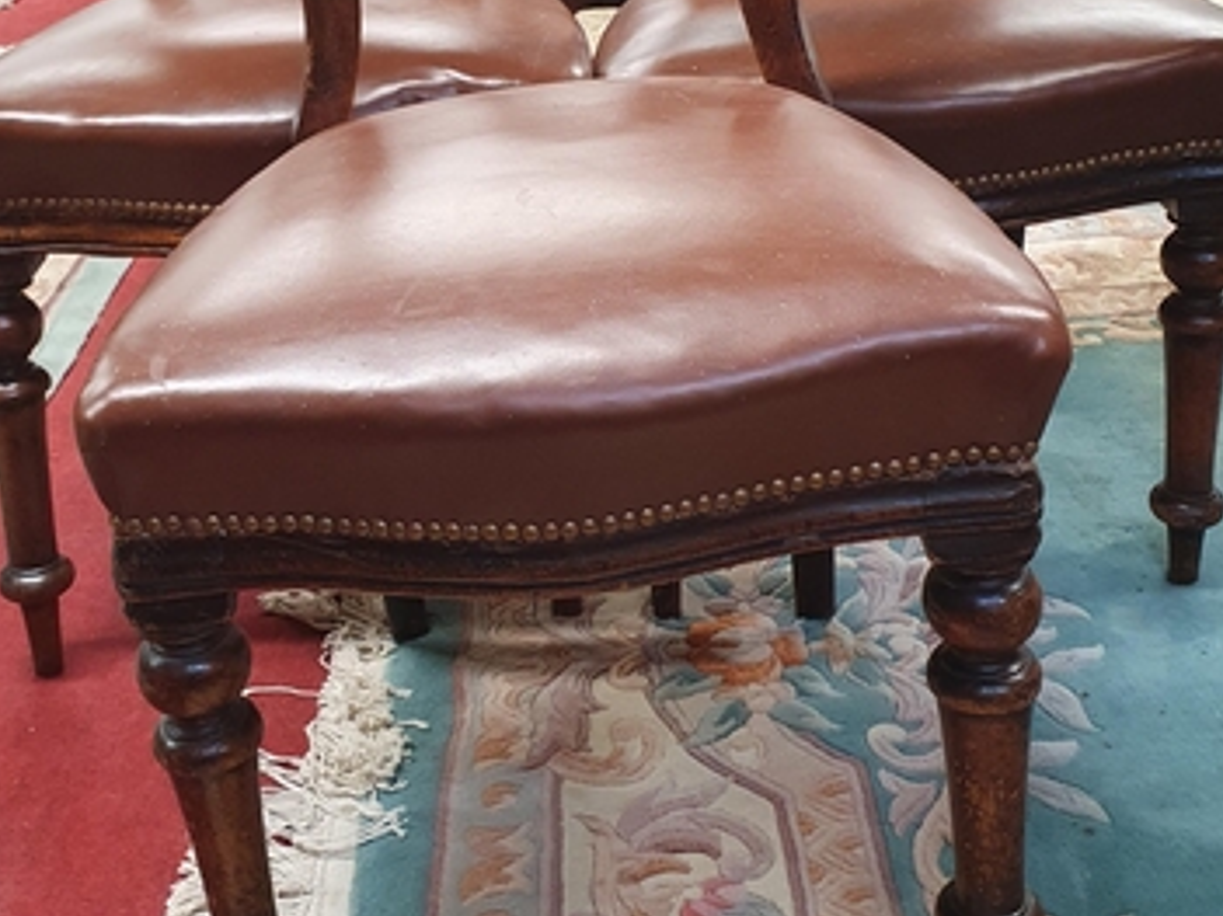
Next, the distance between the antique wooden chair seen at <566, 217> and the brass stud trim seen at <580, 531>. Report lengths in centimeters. 15.7 centimeters
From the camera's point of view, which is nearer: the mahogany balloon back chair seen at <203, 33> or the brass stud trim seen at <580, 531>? the brass stud trim
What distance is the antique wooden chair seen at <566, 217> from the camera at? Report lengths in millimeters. 1271 millimeters
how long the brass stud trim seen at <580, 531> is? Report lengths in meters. 0.436 meters
